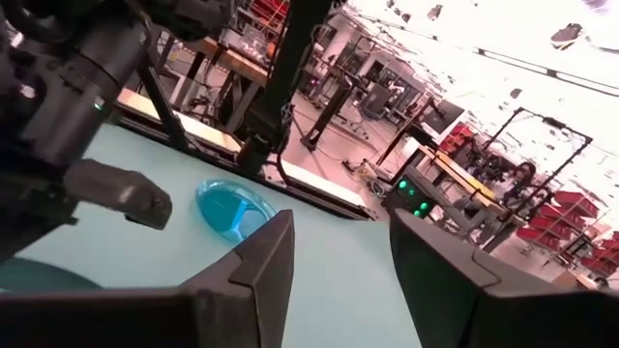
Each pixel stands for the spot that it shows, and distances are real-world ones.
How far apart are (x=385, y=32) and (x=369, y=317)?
4940 millimetres

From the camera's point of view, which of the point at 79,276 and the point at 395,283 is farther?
the point at 395,283

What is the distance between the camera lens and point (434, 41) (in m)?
4.42

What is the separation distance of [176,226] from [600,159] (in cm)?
428.6

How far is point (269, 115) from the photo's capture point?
1.854 ft

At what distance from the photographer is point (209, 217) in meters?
0.45

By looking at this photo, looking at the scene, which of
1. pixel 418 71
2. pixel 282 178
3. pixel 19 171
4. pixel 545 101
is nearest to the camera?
pixel 19 171

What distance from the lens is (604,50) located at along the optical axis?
3233 millimetres

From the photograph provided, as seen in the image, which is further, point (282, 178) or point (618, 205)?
point (618, 205)

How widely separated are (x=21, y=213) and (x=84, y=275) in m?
0.16

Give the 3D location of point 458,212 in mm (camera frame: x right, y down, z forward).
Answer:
(1479, 380, 3068)

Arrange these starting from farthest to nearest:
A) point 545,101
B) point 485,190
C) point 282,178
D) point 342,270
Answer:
1. point 545,101
2. point 485,190
3. point 282,178
4. point 342,270

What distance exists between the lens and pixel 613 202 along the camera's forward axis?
10.358ft

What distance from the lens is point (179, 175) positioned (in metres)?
0.49

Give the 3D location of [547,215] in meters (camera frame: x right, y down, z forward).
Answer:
(2.523, 0.438, 3.272)

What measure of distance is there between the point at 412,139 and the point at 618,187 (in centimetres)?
207.7

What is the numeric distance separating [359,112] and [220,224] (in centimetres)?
448.0

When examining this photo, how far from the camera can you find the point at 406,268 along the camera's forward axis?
8.8cm

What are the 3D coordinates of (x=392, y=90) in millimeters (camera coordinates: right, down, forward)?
(1220, -1203, 4549)

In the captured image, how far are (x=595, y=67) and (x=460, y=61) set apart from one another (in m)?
1.41

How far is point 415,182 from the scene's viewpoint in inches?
134.62

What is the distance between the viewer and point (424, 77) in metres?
4.50

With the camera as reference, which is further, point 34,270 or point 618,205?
point 618,205
